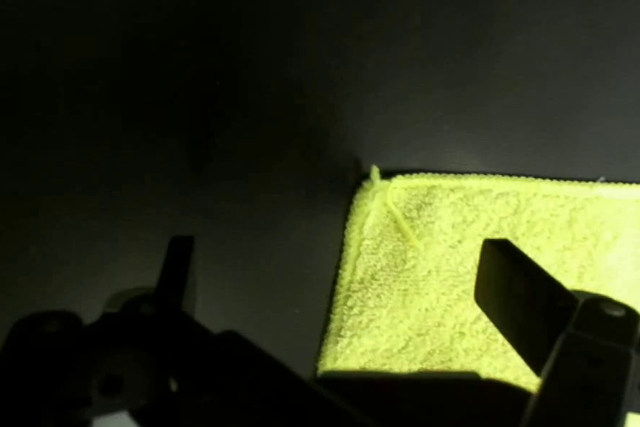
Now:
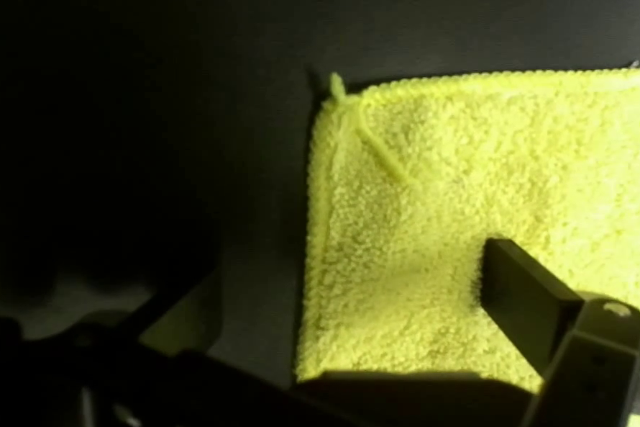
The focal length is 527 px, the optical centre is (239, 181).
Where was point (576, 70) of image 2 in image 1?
[552, 179]
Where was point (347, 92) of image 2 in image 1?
[381, 178]
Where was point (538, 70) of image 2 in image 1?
[522, 176]
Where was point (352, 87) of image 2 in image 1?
[385, 175]
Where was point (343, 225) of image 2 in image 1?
[366, 266]
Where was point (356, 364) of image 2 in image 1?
[362, 367]
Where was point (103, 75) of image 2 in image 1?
[220, 149]
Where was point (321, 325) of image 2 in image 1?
[341, 334]
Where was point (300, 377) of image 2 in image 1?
[320, 370]
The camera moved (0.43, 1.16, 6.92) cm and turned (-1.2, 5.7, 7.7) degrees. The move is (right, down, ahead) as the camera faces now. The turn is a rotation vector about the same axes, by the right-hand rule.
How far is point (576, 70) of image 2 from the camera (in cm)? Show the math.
Match in image 1: (552, 179)
Lens distortion: small
Corrected for the turn = (552, 179) rotated by (1.2, -5.7, -7.7) degrees = (482, 132)
Shift in x = 482 - 576 = -94 px
Pixels from centre = 482 - 239 = 243 px
Depth = (focal length · move right - pixels from centre · move ahead) / shift = (527 · 0.43 - 243 · 6.92) / (-94) = (226.61 - 1681.56) / (-94) = -1454.95 / (-94) = 15.5 cm
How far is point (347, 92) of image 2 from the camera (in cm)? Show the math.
Match in image 1: (381, 178)
Lens distortion: small
Corrected for the turn = (381, 178) rotated by (1.2, -5.7, -7.7) degrees = (324, 152)
Shift in y = 152 - 92 = 60 px
Pixels from centre = 152 - 181 = -29 px
Depth = (focal length · move down - pixels from centre · move ahead) / shift = (527 · 1.16 - (-29) · 6.92) / 60 = (611.32 - (-200.68)) / 60 = 812 / 60 = 13.5 cm
